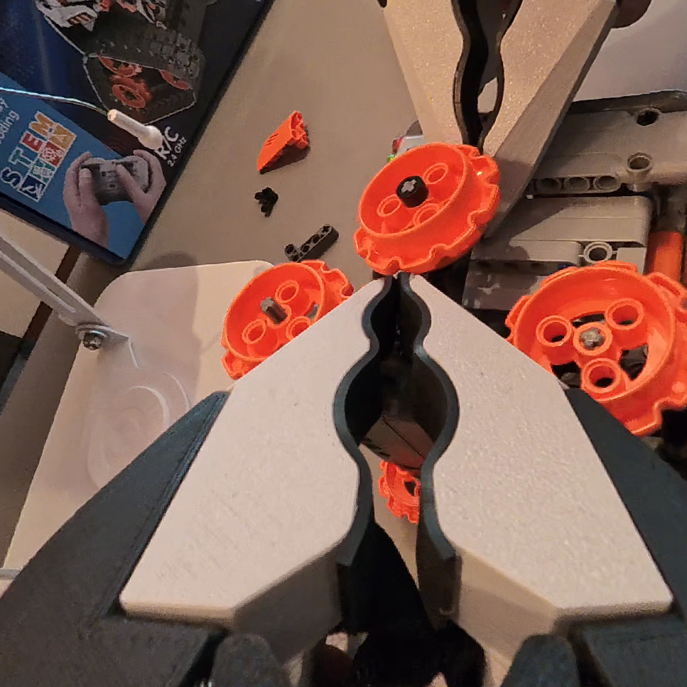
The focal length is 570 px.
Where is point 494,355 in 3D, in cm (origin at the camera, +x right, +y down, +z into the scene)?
(2.8, 0.2, 10.2)

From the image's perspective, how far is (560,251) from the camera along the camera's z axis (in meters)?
0.151

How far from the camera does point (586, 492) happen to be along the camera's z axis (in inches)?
2.91

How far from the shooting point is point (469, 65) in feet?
0.483

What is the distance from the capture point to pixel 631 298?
114mm

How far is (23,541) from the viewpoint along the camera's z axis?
0.369m

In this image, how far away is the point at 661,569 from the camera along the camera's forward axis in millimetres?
64

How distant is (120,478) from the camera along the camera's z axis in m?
0.083

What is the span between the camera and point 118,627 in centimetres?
6.5

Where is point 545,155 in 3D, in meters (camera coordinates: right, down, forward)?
(0.060, -0.055, 0.162)

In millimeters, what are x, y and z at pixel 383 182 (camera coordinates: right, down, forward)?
(11, -41, 146)

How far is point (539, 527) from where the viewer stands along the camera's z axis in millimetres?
70
